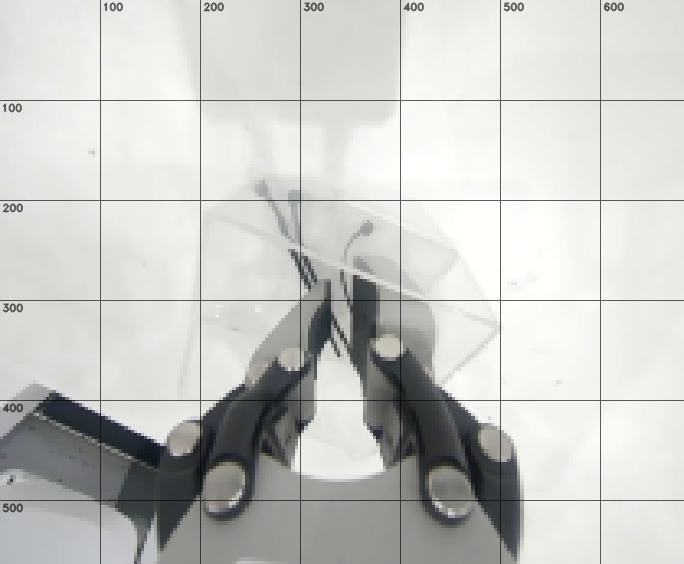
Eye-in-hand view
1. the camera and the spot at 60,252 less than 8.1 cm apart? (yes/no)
no
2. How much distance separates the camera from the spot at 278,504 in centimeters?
6 cm
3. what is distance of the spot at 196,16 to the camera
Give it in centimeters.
9 cm
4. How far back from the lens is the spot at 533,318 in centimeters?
14 cm
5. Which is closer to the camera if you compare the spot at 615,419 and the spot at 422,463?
the spot at 422,463
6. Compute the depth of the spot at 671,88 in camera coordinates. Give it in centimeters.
9 cm
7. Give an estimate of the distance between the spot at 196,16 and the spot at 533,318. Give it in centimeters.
17 cm
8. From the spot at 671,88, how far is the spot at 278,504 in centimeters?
15 cm
